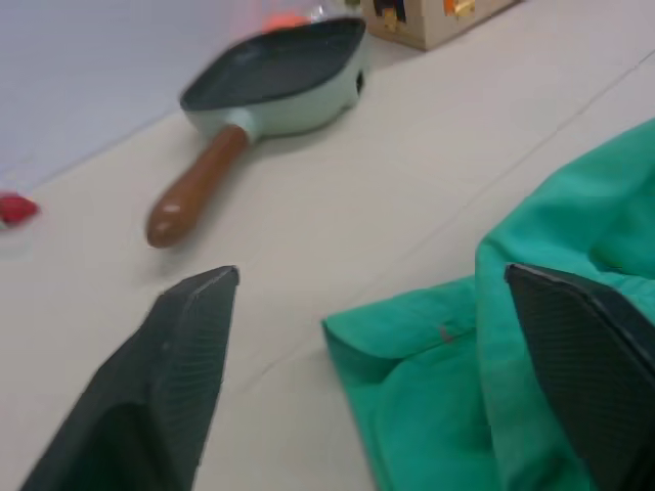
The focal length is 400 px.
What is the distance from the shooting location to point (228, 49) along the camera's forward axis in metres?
0.495

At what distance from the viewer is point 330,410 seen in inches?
7.33

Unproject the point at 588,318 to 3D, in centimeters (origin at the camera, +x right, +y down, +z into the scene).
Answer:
(4.5, 1.3, 6.9)

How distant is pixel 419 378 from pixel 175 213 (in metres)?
0.201

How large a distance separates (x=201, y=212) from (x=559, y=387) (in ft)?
0.879

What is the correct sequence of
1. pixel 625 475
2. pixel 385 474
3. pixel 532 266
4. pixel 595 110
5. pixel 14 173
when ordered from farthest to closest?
1. pixel 14 173
2. pixel 595 110
3. pixel 385 474
4. pixel 532 266
5. pixel 625 475

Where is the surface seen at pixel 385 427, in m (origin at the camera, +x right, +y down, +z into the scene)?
(0.024, 0.075, 0.166)

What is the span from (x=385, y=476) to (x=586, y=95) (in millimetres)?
340

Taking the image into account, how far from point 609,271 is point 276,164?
0.291 meters

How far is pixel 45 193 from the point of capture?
467 mm

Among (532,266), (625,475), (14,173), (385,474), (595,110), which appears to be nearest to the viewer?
(625,475)

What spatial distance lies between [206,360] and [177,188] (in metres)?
0.248

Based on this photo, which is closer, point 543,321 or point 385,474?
point 543,321

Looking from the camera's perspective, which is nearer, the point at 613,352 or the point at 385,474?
the point at 613,352

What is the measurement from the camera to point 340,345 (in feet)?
0.674

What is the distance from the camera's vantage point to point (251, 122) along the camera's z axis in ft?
1.185

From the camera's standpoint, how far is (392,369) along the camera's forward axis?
18.5 centimetres

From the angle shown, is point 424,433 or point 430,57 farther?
point 430,57

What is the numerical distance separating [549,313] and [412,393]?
0.105 meters

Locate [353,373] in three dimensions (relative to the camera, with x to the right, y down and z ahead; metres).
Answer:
(0.013, 0.063, 0.196)

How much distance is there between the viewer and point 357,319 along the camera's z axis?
7.75 inches

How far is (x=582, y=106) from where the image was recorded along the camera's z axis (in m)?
0.324

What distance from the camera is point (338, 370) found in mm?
202
